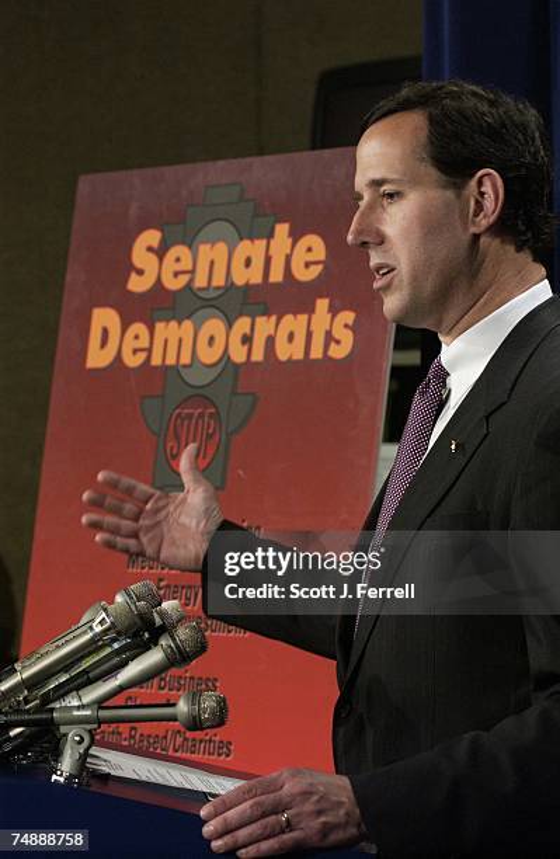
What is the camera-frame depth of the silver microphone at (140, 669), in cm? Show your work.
Edges: (55, 707), (205, 632)
Actual size parallel to the image plane ≈ 16.1 cm
Size in the image = √((205 - 55)² + (707 - 632)²) = 168 px
Focal length ≈ 4240 px
Depth = focal length · actual size / size in the image = 4240 · 16.1 / 168 = 406.3 cm
